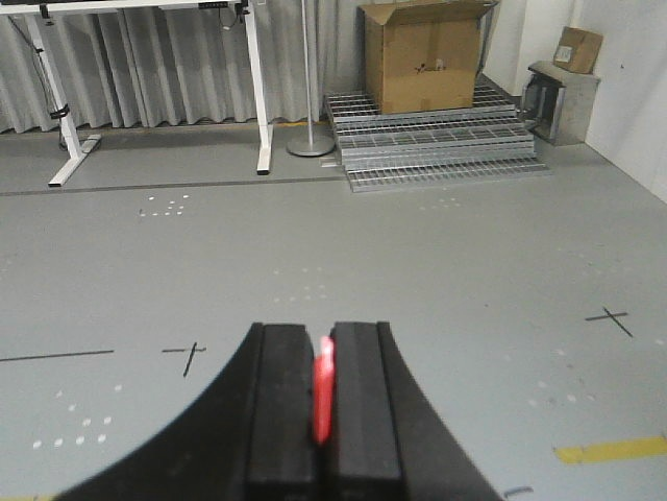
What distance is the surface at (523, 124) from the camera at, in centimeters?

262.1

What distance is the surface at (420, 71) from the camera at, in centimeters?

254.8

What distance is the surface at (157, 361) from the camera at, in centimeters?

150.3

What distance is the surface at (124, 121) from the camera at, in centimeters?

309.7

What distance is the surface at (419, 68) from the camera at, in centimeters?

253.8

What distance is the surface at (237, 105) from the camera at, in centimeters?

310.0

